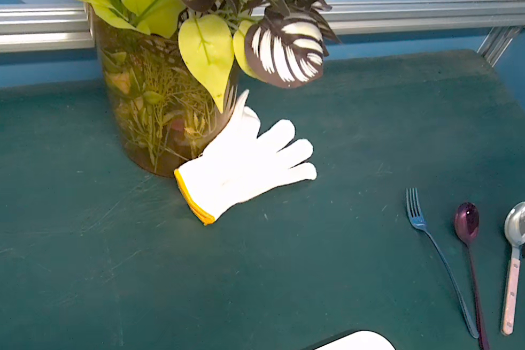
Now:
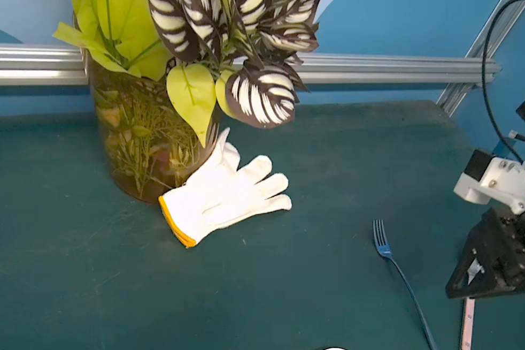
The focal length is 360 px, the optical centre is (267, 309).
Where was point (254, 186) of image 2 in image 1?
[276, 154]
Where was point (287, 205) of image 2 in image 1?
[311, 174]
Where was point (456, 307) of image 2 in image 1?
[498, 284]
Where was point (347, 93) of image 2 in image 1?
[378, 46]
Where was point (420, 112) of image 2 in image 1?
[459, 63]
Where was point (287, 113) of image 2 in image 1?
[314, 69]
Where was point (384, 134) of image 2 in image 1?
[418, 90]
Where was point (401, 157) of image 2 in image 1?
[437, 117]
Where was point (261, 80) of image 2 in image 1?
[285, 30]
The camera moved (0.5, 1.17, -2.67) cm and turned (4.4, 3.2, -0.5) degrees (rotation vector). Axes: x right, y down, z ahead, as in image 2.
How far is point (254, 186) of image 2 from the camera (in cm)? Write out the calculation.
Same point in image 1: (276, 154)
Lens distortion: small, but non-square pixels can throw off triangulation
Depth by eye ≈ 50.6 cm
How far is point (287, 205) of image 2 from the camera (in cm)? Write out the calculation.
Same point in image 1: (311, 174)
Lens distortion: small, but non-square pixels can throw off triangulation
Depth by eye ≈ 51.5 cm
